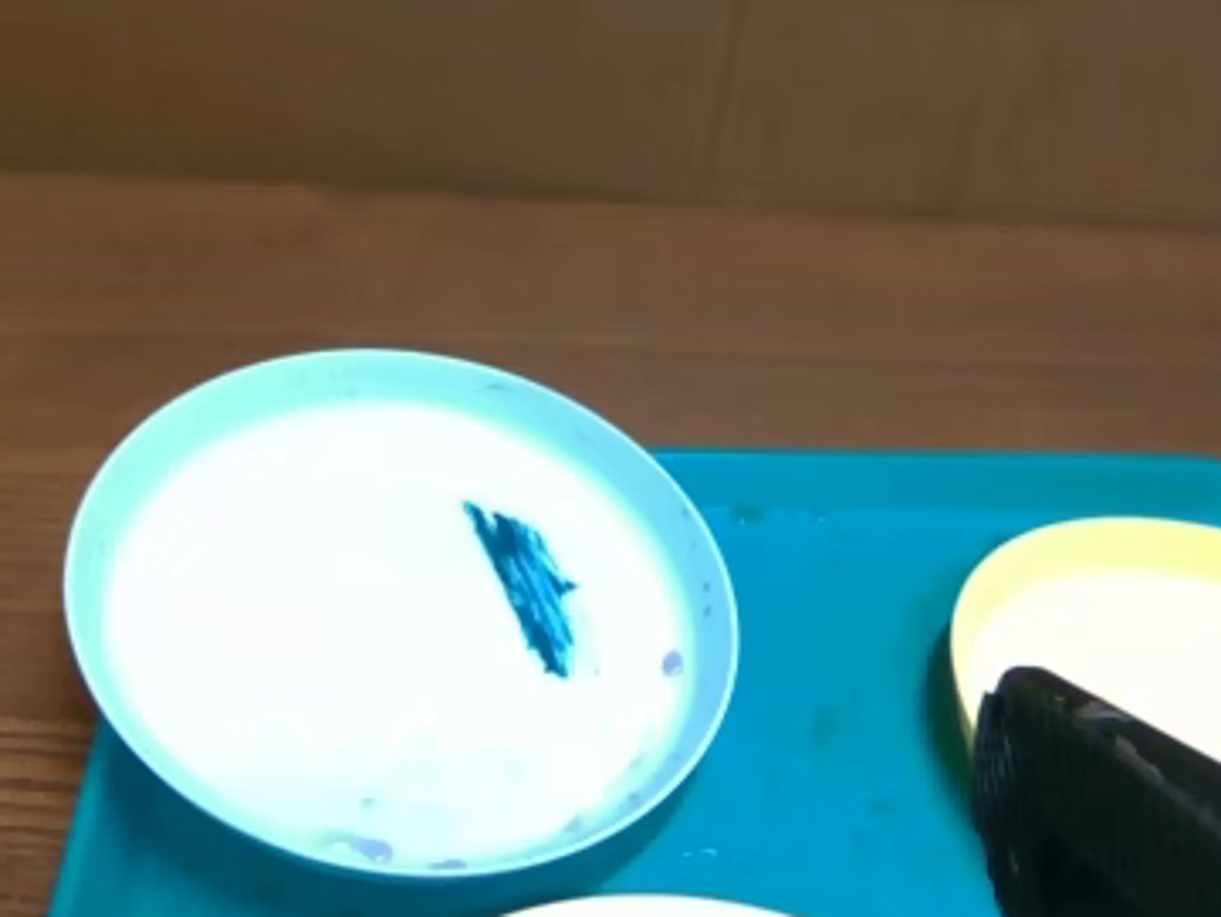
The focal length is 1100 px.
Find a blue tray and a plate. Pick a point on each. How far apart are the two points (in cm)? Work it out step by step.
Blue tray: at (813, 827), depth ≈ 27.4 cm
Plate: at (407, 631), depth ≈ 31.0 cm
Difference in the image plane ≈ 11.1 cm
Depth difference = 31.0 - 27.4 = 3.6 cm
Straight-line distance = sqrt(difference in the image plane^2 + depth difference^2) = sqrt(11.1^2 + 3.6^2) = 11.7 cm
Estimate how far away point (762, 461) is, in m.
0.392
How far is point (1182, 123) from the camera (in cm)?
60.4
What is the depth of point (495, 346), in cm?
47.4
